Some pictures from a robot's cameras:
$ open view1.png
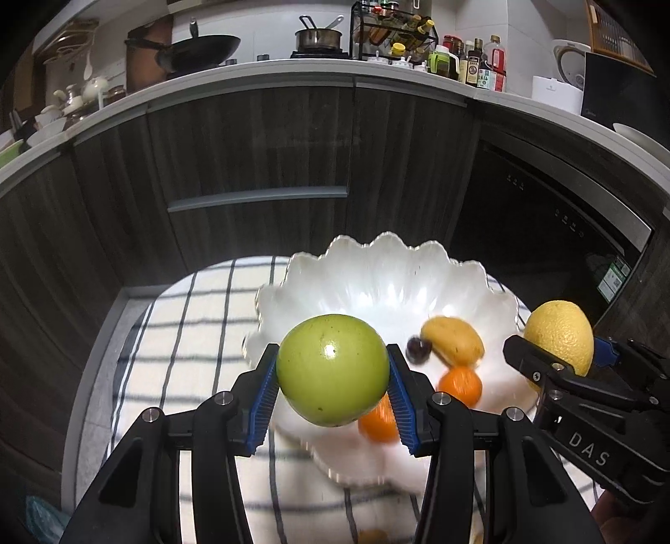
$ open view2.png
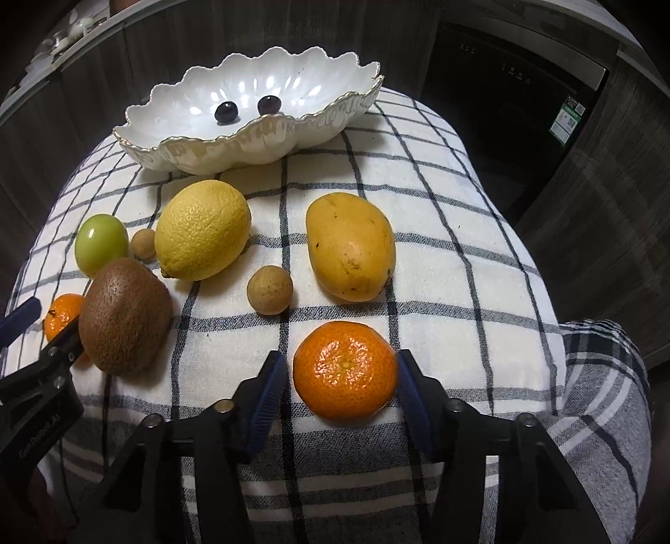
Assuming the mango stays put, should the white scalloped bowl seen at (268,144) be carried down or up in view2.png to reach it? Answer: down
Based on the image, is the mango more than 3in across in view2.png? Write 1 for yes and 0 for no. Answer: 0
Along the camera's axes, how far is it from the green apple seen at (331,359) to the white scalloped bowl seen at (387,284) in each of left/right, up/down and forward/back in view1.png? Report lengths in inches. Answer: 2.8 right; 1.1 up; 9.3 forward
